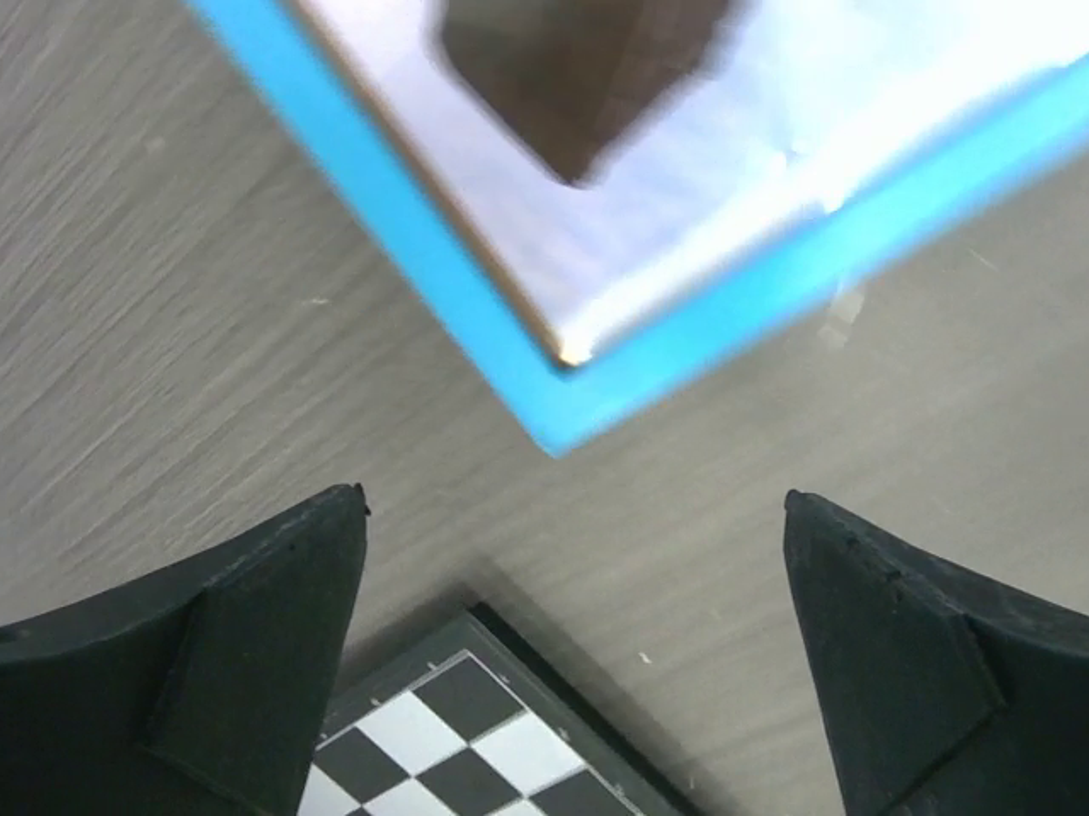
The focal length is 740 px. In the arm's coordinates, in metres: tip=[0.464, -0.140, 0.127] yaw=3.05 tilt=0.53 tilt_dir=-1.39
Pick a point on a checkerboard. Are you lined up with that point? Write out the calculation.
Checkerboard: at (451, 740)
Going straight down, the gripper lands at: (619, 368)
Gap right in the picture ≈ -0.068 m
Gap up in the picture ≈ -0.169 m
Picture right, in the arm's axes = (cos(yaw), sin(yaw)) = (cos(3.05), sin(3.05)) = (-0.996, 0.091)
Picture up, in the arm's axes = (-sin(yaw), cos(yaw)) = (-0.091, -0.996)
Move = gap right × picture right + gap up × picture up = -0.068 × (-0.996, 0.091) + (-0.169) × (-0.091, -0.996) = (0.083, 0.162) m
New position = tip + move = (0.464, -0.140) + (0.083, 0.162) = (0.547, 0.022) m
Length of the move = √(0.083² + 0.162²) = 0.182 m
Lined up (within 0.02 m)? 0.182 ≥ 0.02, so no
